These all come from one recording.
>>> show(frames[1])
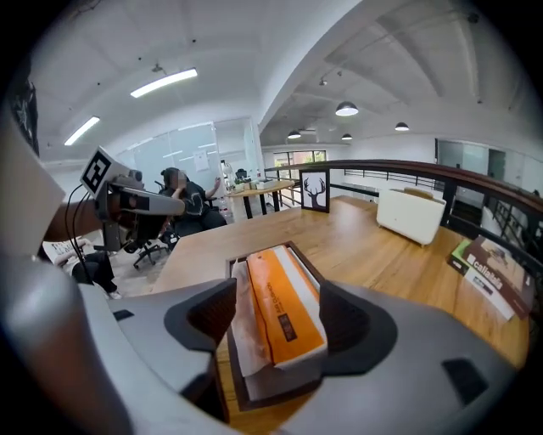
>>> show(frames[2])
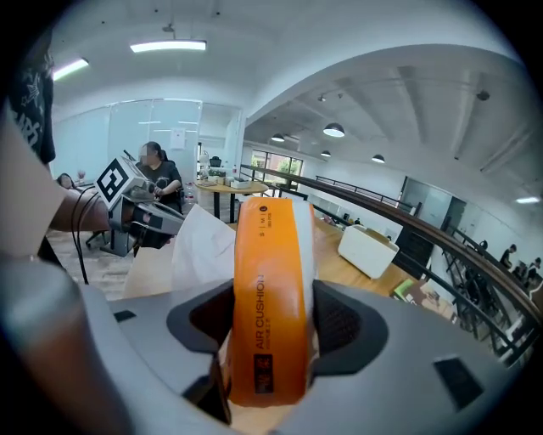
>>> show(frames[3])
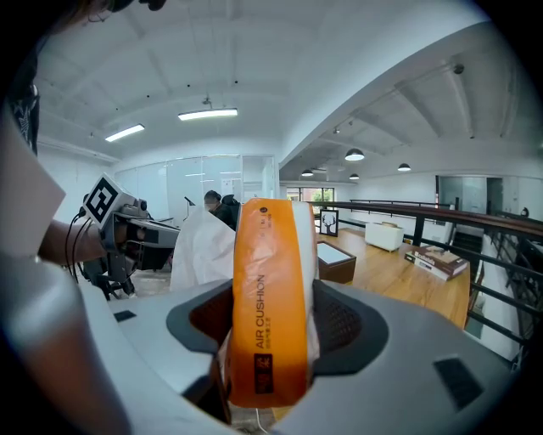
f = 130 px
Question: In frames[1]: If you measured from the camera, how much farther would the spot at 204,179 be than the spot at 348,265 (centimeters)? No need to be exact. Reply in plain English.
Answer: The depth of the spot at 204,179 exceeds that of the spot at 348,265 by 260 centimetres.

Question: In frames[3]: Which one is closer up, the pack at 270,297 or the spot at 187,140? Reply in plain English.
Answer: Between the pack at 270,297 and the spot at 187,140, the one more in the foreground is the pack at 270,297.

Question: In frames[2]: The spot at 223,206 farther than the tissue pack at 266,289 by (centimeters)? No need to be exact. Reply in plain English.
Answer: The distance from the camera to the spot at 223,206 minus the distance to the tissue pack at 266,289 comes out to 294 centimetres.

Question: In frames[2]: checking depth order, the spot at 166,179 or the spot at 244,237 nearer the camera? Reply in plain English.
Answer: Between the spot at 166,179 and the spot at 244,237, the one closer to the camera is the spot at 244,237.

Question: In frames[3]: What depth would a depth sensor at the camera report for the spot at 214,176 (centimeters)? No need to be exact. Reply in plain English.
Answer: The z-distance from the camera to the spot at 214,176 is 330 centimetres.

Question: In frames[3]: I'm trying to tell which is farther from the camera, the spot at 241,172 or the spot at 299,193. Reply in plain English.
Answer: Comparing the spot at 241,172 with the spot at 299,193, the object at greater depth is the spot at 299,193.

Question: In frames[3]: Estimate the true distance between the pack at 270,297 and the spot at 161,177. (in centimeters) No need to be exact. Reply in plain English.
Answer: The distance from the pack at 270,297 to the spot at 161,177 is 450 centimetres.

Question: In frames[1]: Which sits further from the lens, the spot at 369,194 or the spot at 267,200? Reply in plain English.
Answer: Of the spot at 267,200 and the spot at 369,194, the one sitting further away is the spot at 267,200.

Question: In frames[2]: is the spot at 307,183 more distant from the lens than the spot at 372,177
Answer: No.

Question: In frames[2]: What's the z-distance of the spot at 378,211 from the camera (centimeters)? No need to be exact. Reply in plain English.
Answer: The spot at 378,211 is at a depth of 68 centimetres.

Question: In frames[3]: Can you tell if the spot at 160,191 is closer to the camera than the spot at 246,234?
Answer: No.

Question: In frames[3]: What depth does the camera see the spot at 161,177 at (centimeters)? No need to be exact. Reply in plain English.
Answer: The camera is separated from the spot at 161,177 by 296 centimetres.

